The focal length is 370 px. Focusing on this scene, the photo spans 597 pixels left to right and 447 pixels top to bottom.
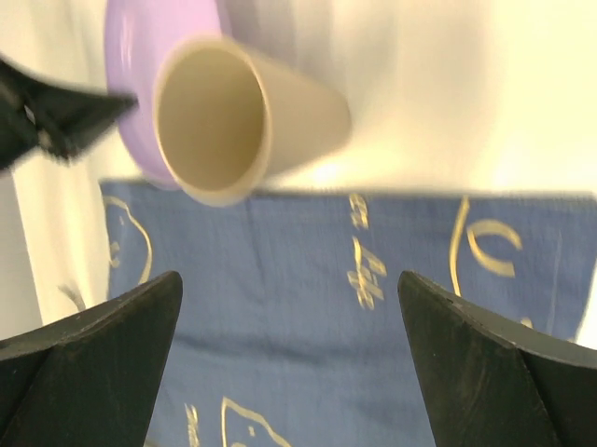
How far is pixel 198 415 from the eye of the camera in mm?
480

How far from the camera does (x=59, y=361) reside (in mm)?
72

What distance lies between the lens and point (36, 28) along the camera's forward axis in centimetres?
49.6

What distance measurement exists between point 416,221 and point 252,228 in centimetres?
15.8

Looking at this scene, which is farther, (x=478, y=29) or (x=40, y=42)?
(x=40, y=42)

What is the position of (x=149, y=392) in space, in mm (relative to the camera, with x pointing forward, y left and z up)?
(116, 48, -53)

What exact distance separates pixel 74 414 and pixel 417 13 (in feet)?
0.922

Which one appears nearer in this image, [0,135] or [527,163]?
[527,163]

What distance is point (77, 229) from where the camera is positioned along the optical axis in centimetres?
55.2

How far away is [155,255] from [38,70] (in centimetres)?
32.8

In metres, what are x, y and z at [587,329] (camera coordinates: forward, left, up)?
(0.229, -0.183, -0.065)

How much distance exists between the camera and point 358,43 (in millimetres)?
269

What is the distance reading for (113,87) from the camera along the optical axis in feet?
1.241

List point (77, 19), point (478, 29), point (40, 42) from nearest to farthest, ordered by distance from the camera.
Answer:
point (478, 29) → point (77, 19) → point (40, 42)

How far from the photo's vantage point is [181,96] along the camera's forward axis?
216mm

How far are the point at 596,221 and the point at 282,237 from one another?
9.07 inches

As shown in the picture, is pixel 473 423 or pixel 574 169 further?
pixel 574 169

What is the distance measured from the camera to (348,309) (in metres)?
0.321

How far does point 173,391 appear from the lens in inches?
19.62

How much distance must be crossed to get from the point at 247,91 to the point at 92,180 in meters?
0.365

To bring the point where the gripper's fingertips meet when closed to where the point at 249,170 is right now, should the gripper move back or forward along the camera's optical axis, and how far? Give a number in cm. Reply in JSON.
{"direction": "forward", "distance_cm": 8.9}

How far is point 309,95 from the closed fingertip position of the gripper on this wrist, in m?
0.121

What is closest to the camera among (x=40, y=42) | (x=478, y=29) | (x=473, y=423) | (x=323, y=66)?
(x=473, y=423)

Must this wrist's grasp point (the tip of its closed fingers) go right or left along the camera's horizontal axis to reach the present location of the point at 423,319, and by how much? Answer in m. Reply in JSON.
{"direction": "right", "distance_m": 0.046}

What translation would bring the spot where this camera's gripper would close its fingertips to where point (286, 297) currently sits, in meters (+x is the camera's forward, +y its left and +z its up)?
(0.206, 0.008, -0.049)

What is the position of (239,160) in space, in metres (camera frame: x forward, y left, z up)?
(0.246, 0.040, 0.044)
